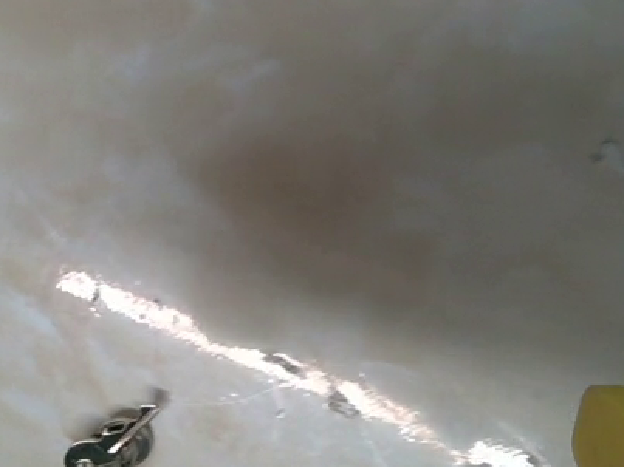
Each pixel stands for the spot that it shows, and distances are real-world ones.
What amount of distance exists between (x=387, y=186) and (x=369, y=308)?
28 mm

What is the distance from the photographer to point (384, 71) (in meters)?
0.13

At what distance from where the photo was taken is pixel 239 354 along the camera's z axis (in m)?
0.15

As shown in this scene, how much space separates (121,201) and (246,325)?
1.70 inches

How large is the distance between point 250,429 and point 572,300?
0.261ft

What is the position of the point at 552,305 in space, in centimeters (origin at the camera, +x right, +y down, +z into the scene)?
(5.2, 1.5, 13.6)

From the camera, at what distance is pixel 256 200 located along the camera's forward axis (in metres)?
0.14

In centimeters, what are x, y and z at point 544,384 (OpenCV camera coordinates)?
(5.0, 3.3, 13.9)

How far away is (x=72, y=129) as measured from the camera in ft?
0.48

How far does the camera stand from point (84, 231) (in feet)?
0.49

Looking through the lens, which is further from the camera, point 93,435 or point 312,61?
point 93,435

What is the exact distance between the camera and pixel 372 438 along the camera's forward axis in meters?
0.15

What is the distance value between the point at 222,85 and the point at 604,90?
0.08 m

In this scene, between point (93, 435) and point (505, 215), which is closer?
point (505, 215)

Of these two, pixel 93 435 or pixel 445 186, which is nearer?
pixel 445 186

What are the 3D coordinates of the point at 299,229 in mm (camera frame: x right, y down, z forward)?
(-3, -1, 142)

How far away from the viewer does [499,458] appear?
5.61 inches

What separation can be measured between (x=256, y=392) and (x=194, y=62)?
0.08 m

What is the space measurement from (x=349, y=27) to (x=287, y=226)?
47 mm

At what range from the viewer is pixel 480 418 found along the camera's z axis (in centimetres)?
14.2

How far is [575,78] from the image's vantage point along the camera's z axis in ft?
0.42
